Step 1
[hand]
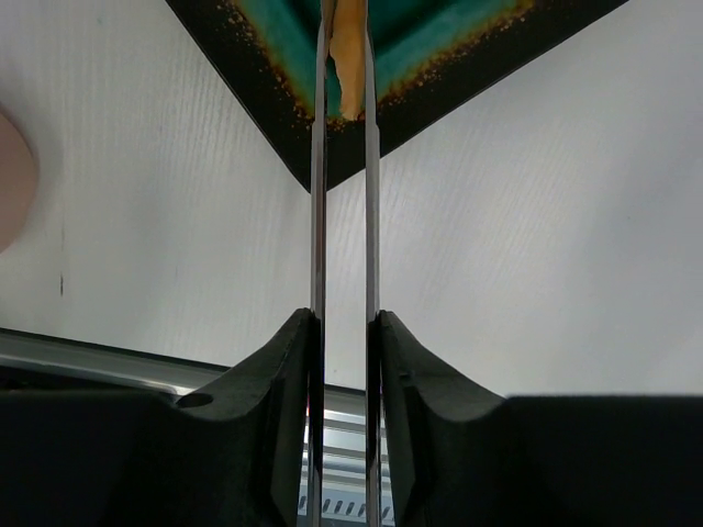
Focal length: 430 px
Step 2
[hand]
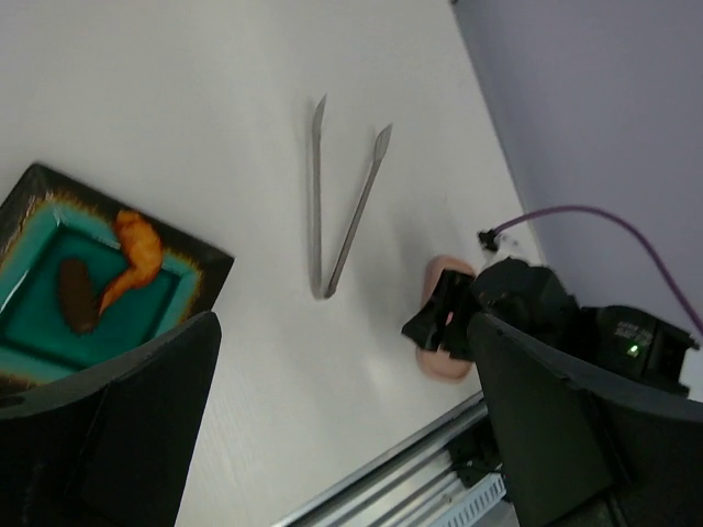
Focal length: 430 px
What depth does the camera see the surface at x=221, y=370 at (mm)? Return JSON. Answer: {"result_mm": 470}
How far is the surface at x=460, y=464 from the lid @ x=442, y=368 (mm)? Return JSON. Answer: {"result_mm": 135}
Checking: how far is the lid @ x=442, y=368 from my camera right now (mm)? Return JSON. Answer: {"result_mm": 616}
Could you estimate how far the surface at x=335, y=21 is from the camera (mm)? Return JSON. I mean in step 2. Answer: {"result_mm": 636}
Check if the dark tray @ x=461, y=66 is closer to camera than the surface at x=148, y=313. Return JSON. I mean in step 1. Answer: {"result": true}
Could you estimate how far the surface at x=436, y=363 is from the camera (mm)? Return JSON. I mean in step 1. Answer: {"result_mm": 98}
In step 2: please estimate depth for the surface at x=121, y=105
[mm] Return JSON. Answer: {"result_mm": 465}
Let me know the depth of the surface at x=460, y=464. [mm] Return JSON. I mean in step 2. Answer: {"result_mm": 597}
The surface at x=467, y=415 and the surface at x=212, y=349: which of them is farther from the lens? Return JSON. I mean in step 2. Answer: {"result": "surface at x=467, y=415"}
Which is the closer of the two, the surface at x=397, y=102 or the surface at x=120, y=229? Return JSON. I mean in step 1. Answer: {"result": "surface at x=397, y=102"}
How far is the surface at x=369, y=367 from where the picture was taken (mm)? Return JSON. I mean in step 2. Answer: {"result_mm": 562}
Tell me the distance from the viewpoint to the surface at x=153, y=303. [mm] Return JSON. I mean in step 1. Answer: {"result_mm": 277}
